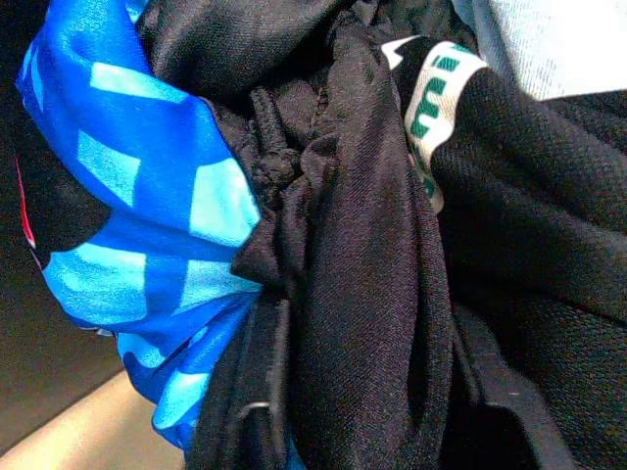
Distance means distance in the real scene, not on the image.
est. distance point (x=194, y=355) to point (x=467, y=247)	7.2 centimeters
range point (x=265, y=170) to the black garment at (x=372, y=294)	3.6 centimeters
